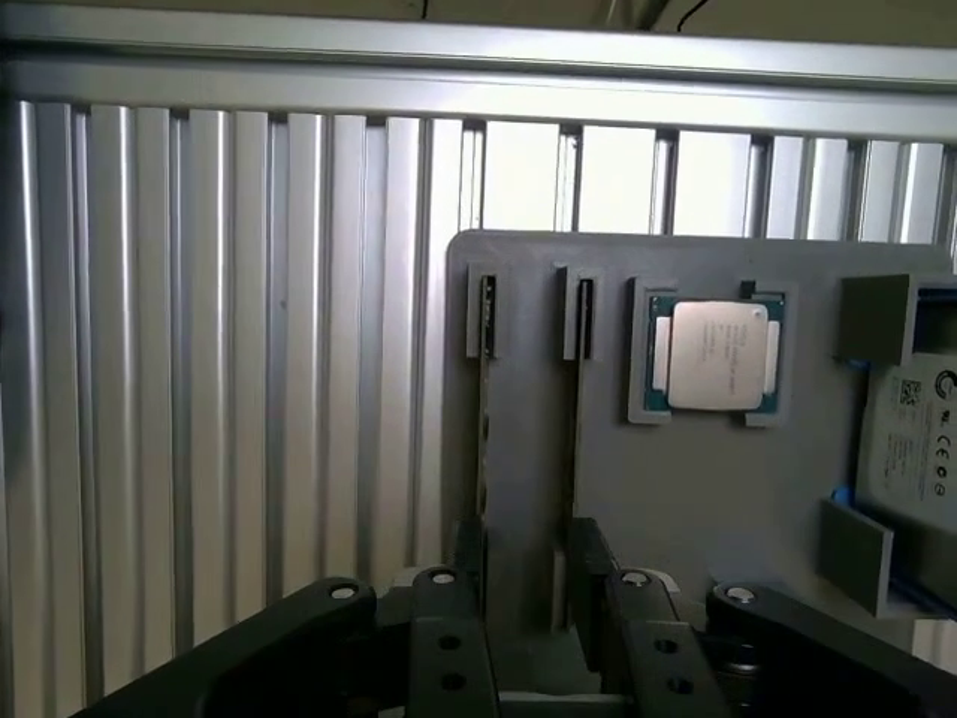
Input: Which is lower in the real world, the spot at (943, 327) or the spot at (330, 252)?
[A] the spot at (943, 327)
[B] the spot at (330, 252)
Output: [B]
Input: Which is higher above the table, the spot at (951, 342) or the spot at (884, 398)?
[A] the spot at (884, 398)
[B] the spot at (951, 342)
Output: [B]
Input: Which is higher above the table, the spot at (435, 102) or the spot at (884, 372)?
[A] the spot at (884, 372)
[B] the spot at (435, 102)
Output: [A]
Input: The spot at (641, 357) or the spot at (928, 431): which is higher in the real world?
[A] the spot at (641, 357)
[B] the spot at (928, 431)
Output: [B]
